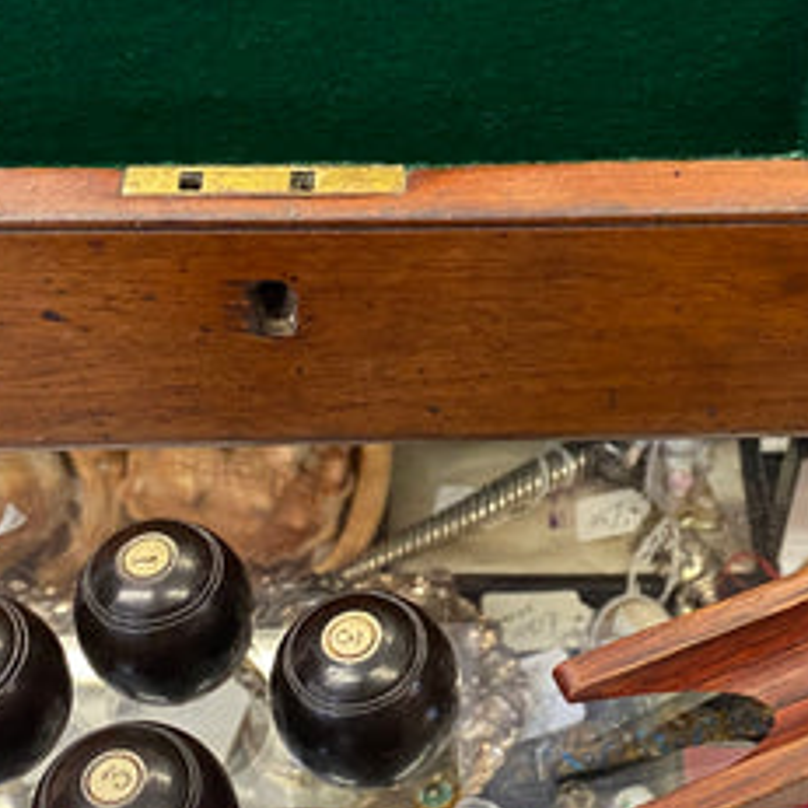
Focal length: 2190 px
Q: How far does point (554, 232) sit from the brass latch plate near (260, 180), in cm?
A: 5.8
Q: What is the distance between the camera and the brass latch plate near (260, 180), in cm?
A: 42.2
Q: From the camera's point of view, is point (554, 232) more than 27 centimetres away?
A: yep
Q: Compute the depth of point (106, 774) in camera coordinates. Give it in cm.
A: 39.0
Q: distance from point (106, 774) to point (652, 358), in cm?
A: 13.8
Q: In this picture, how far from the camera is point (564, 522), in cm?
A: 51.8
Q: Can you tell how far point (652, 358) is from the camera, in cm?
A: 44.7
